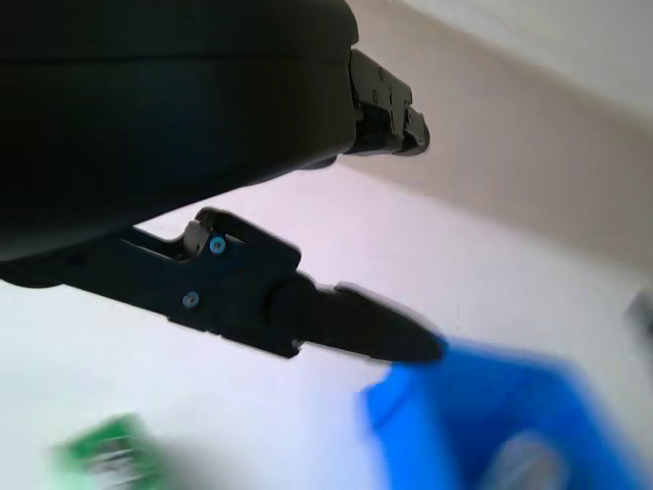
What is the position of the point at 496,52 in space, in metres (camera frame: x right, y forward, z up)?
(0.209, 0.486, 0.231)

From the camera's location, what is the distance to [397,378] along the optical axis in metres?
0.27

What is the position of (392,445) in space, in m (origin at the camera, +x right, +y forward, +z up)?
(0.045, 0.268, -0.138)

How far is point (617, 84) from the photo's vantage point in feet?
1.62

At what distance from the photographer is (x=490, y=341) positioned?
368 mm

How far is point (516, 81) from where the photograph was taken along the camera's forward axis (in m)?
0.51

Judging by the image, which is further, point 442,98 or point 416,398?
point 442,98

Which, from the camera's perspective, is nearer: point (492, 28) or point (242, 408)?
point (242, 408)

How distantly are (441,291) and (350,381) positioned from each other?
0.14 m

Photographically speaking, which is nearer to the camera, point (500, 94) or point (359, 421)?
point (359, 421)

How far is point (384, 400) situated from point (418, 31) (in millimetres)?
422

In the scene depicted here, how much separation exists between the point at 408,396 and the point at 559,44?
1.497 feet

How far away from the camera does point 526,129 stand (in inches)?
21.24

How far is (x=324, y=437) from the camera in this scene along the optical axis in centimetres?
27.1

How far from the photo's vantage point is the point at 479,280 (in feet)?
1.39

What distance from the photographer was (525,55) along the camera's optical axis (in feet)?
1.59

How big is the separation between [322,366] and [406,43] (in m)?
0.40

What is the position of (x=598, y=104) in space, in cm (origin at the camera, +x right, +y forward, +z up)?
(35.5, 51.5, 17.8)

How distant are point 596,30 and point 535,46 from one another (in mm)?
65

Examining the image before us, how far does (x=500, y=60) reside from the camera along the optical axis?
0.49 m

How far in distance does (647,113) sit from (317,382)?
1.799 ft
